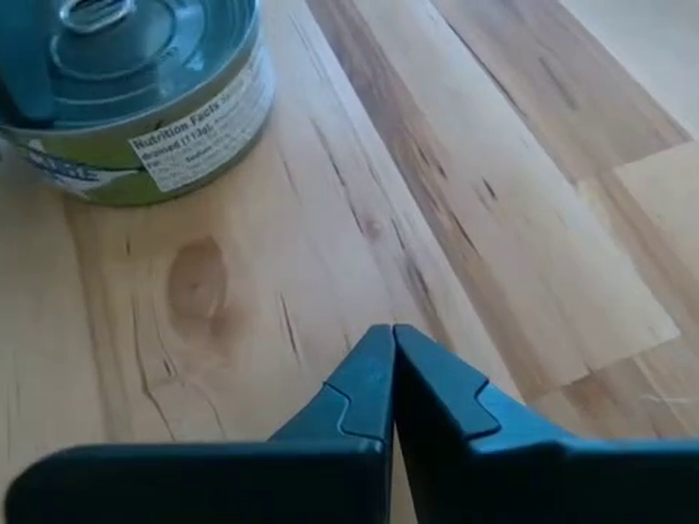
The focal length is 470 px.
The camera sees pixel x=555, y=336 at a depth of 11.7 cm.
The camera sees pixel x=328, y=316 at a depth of 12.3 cm.
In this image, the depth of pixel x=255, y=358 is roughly 11.8 cm.
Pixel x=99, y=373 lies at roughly 11.9 cm from the camera.
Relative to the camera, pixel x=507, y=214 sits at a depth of 13.4 cm.
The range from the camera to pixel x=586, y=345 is 11.5 cm.
